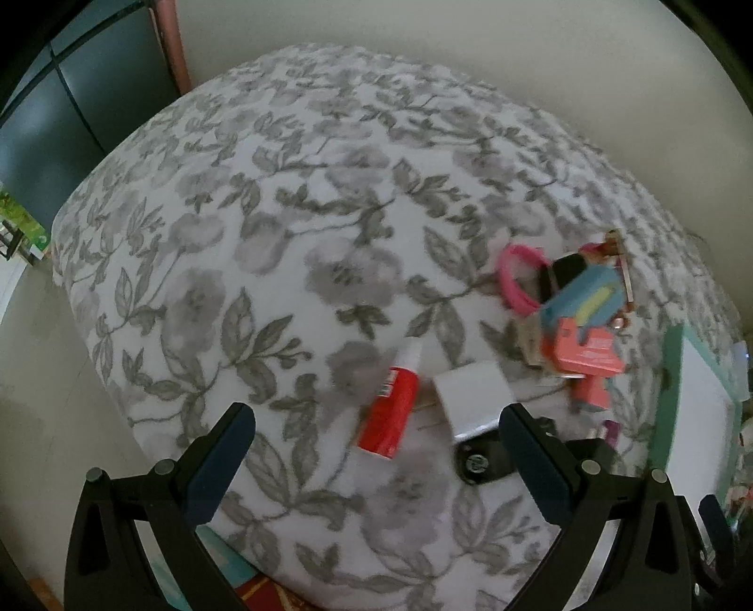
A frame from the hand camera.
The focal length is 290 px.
A gripper closing on the red tube at (380,438) needs an opening of about 0.02 meters.
The red tube at (380,438) lies at roughly 0.15 meters from the camera.
